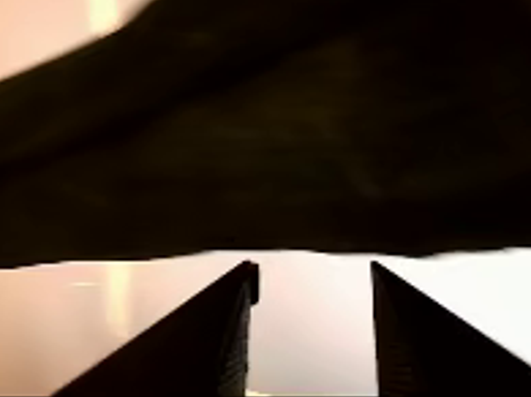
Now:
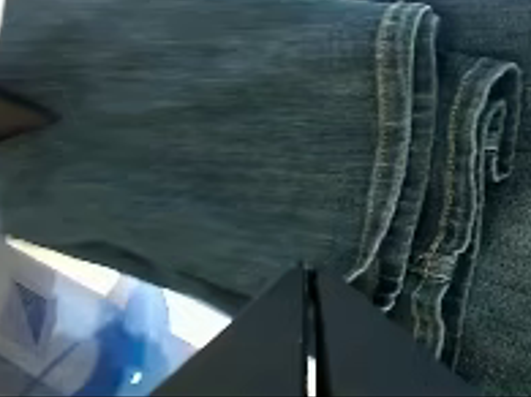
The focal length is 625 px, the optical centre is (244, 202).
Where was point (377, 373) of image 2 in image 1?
on the gripper
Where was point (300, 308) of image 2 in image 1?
on the gripper
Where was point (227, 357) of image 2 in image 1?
on the gripper
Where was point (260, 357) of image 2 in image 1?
on the gripper
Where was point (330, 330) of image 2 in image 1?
on the gripper
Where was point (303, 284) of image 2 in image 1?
on the gripper
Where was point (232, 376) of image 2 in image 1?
on the gripper
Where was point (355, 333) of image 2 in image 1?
on the gripper
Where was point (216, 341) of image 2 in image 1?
on the gripper
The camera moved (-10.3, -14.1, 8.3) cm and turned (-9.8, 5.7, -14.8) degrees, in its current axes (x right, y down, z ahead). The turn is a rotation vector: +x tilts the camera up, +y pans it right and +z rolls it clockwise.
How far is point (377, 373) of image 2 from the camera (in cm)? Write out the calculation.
Match in image 1: it moves with the camera, so can't triangulate
Depth by eye ≈ 10.3 cm
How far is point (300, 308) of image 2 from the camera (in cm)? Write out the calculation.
Match in image 1: it moves with the camera, so can't triangulate
Depth by eye ≈ 13.3 cm
